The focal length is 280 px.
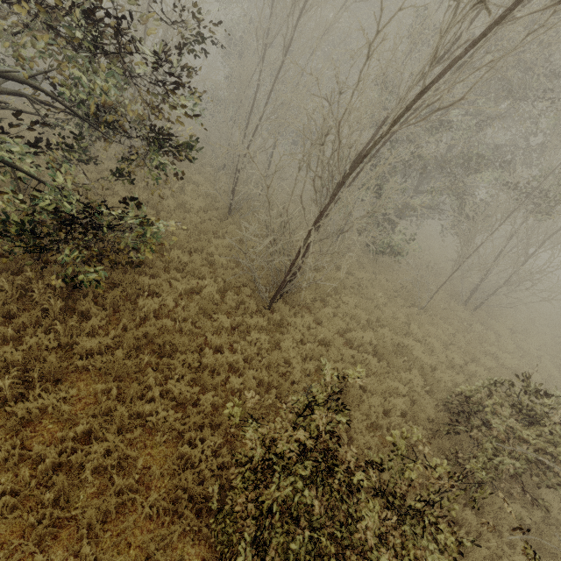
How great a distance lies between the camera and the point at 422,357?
9.30 metres

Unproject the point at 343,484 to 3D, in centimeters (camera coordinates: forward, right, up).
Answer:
(270, 60, -196)

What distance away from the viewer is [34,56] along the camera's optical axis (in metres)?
4.28

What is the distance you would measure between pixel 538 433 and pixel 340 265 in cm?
854

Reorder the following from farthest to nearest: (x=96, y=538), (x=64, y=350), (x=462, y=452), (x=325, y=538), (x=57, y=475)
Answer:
(x=462, y=452), (x=64, y=350), (x=57, y=475), (x=96, y=538), (x=325, y=538)

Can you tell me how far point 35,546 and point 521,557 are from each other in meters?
7.95

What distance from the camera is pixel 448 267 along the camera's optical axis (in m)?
18.9

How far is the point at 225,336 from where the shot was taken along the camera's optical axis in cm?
704

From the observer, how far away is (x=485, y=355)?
1146 cm

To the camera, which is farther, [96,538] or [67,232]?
[67,232]

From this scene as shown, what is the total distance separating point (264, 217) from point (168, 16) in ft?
37.9

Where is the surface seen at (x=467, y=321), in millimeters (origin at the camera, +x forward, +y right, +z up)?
(13328, 8892, -1937)

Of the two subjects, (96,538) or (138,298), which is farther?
(138,298)

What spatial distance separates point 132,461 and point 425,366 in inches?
330

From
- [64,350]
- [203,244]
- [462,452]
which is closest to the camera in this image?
[64,350]

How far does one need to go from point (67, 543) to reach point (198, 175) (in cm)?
1541

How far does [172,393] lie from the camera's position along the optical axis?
566cm

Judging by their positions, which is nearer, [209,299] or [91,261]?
[91,261]

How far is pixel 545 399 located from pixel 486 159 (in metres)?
8.56

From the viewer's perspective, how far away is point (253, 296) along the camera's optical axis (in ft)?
30.8

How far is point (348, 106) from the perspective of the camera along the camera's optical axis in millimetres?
4500

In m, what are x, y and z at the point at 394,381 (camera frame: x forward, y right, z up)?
(8.27, 3.35, -2.99)

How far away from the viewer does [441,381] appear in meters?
8.98
